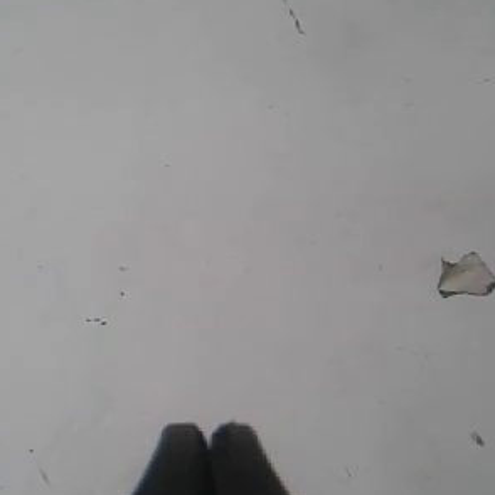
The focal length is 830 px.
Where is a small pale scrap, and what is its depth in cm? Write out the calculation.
Position in the image: (465, 276)
Edge pixels: (439, 276), (491, 273)
Apparent span = √((491 − 439)² + (276 − 273)²) = 52 px
True span ≈ 1.9 cm
Distance = focal length × true span ÷ apparent span = 830 × 1.9 ÷ 52 = 30.3 cm
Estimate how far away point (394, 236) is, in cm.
33.7
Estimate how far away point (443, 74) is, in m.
0.410
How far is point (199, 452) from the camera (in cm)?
10.6
